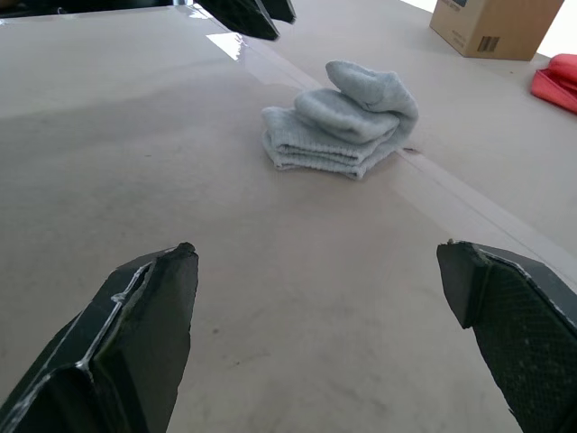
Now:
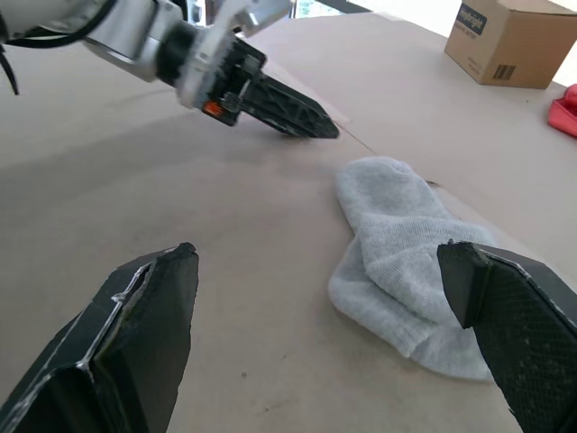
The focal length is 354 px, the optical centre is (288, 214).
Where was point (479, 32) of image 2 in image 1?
[462, 4]
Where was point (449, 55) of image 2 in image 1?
[434, 30]
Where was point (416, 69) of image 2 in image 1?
[401, 43]
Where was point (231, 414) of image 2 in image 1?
[202, 368]
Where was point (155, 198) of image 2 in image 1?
[132, 169]
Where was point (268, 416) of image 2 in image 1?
[239, 368]
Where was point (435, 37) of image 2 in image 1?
[421, 12]
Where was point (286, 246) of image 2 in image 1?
[262, 211]
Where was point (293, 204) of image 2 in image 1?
[271, 172]
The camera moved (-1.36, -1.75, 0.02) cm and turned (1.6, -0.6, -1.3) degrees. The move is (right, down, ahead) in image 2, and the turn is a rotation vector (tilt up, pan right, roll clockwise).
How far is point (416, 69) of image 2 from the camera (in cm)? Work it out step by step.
Same point in image 1: (401, 43)
Lens distortion: small
Without the rotation = (401, 43) rotated by (-1.6, 0.6, 1.3) degrees = (407, 57)
Parallax in y = 57 − 69 = -12 px
Pixels from centre = 57 − 214 = -157 px
Depth = (focal length × move down − pixels from centre × move ahead) ÷ parallax = (354 × (-1.75) − (-157) × 0.02) ÷ (-12) = (-619.5 − (-3.14)) ÷ (-12) = -616.36 ÷ (-12) = 51.4 cm
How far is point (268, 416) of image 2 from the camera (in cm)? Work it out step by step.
Same point in image 1: (239, 368)
Lens distortion: small
Without the rotation = (239, 368) rotated by (-1.6, 0.6, 1.3) degrees = (239, 379)
Parallax in y = 379 − 416 = -37 px
Pixels from centre = 379 − 214 = 165 px
Depth = (focal length × move down − pixels from centre × move ahead) ÷ parallax = (354 × (-1.75) − 165 × 0.02) ÷ (-37) = (-619.5 − 3.3) ÷ (-37) = -622.8 ÷ (-37) = 16.8 cm
